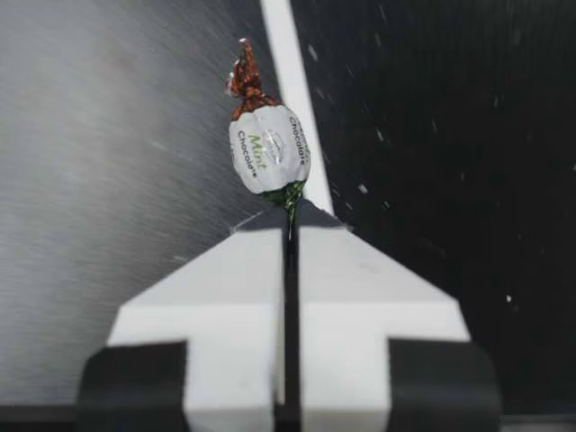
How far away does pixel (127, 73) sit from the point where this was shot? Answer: Its depth is about 26.9 centimeters.
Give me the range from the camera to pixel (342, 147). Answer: The depth is 26.5 centimeters.
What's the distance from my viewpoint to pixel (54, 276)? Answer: Estimated at 28.9 centimeters.
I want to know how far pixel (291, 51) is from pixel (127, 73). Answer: ~7.8 centimeters
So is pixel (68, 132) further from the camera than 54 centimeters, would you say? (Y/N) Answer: N
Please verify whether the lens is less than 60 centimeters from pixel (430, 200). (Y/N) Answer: Y
